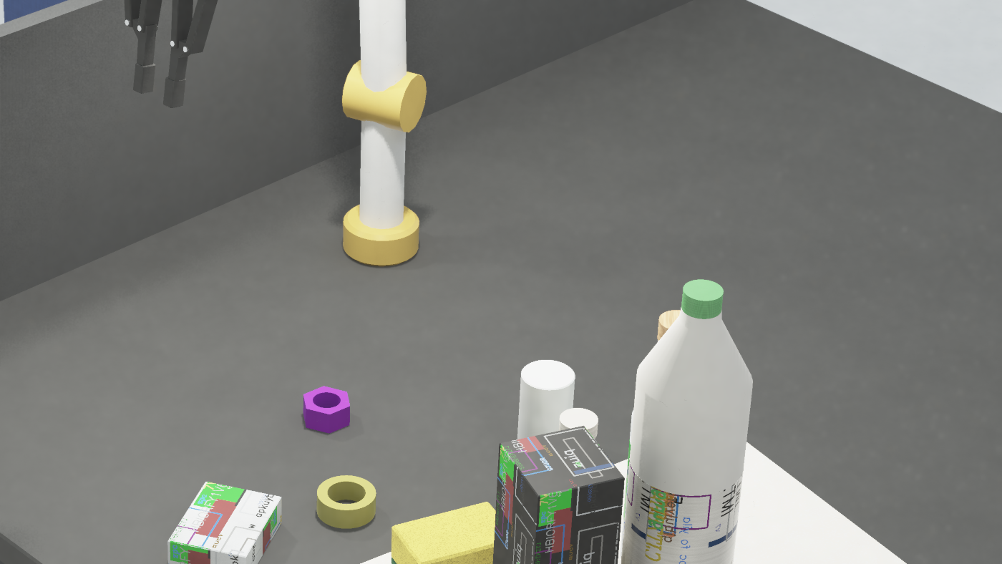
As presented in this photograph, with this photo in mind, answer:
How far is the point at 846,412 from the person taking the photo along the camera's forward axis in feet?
8.16

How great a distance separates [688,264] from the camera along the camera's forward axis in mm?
2694

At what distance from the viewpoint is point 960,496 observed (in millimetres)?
2387

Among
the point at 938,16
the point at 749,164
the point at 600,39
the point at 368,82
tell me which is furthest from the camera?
the point at 938,16

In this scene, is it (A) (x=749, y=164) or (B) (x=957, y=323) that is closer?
(B) (x=957, y=323)

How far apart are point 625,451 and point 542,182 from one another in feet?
1.54

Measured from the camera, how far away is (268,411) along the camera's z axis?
245.0 centimetres

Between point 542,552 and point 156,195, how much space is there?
2.537ft

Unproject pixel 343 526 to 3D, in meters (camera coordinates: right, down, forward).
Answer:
(-0.131, 0.203, 2.309)

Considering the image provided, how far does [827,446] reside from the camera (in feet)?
8.01

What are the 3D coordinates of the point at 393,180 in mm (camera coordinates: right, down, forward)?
(-102, -96, 2632)

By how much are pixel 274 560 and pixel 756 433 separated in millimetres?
460

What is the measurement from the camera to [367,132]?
8.557 ft

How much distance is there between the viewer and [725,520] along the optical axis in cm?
213.4

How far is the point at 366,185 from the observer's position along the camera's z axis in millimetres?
2639

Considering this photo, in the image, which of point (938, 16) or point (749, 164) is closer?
point (749, 164)

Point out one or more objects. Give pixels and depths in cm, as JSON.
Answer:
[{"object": "box", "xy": [225, 527], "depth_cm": 225.8}, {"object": "cylinder", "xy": [544, 396], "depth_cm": 237.2}]

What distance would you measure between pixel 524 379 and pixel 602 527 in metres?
0.33
